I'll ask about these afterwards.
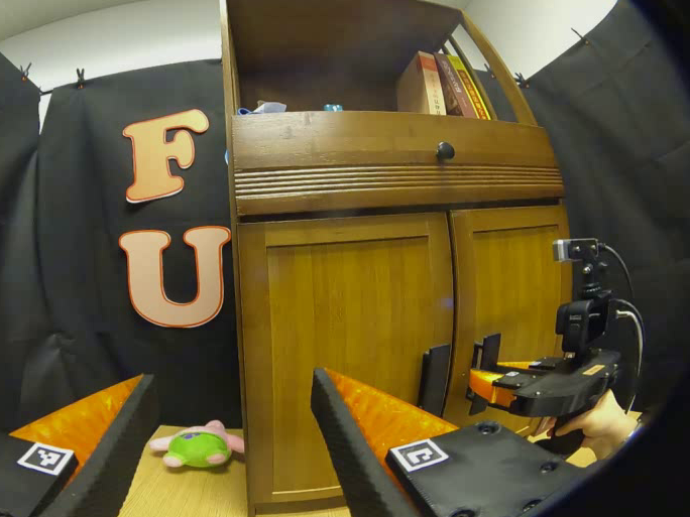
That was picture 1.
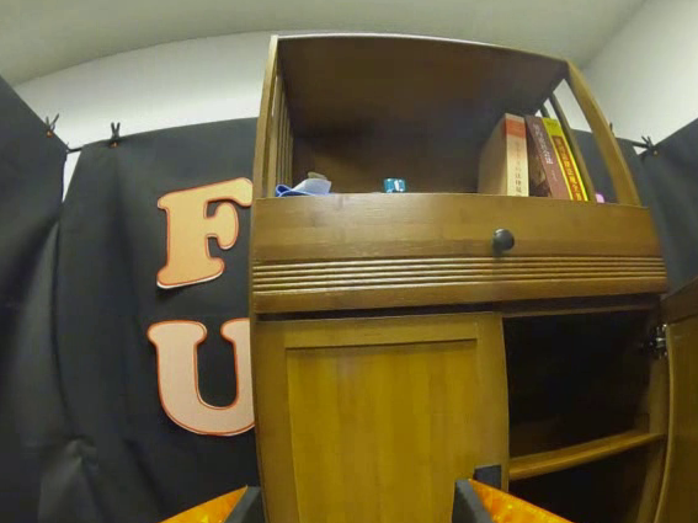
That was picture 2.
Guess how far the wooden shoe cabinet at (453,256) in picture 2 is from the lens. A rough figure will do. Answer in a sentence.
From where the picture was taken, the wooden shoe cabinet at (453,256) in picture 2 is about 437 millimetres away.
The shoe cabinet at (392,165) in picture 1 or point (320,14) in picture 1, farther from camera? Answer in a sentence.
Checking the shoe cabinet at (392,165) in picture 1 against point (320,14) in picture 1, the farther from the camera turns out to be point (320,14) in picture 1.
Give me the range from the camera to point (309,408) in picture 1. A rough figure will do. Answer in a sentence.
The range from the camera to point (309,408) in picture 1 is 374 millimetres.
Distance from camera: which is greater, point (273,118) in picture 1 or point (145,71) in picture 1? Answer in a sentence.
Ranking point (273,118) in picture 1 and point (145,71) in picture 1 by depth, the farther comes out as point (145,71) in picture 1.
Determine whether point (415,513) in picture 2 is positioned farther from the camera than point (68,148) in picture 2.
no
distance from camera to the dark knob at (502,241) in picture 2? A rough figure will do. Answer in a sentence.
The camera sees the dark knob at (502,241) in picture 2 at a depth of 431 millimetres.
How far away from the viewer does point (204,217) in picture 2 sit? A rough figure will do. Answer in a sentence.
The estimated depth of point (204,217) in picture 2 from the camera is 1001 millimetres.
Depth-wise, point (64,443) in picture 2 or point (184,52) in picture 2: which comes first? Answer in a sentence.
Depth-wise, of point (64,443) in picture 2 and point (184,52) in picture 2, the nearer is point (64,443) in picture 2.
